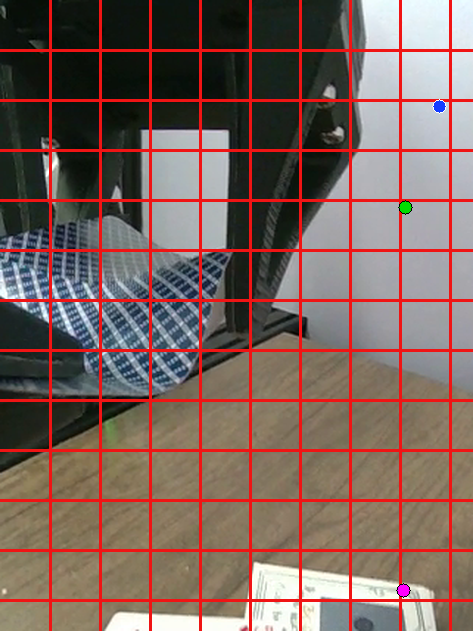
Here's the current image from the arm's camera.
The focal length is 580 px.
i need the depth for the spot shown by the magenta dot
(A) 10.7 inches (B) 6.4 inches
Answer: A
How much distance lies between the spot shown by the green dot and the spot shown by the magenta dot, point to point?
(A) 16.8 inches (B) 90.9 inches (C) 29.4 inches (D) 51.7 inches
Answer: A
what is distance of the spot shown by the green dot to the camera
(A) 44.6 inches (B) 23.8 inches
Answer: B
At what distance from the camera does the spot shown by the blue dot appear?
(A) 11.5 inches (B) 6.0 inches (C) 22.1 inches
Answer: C
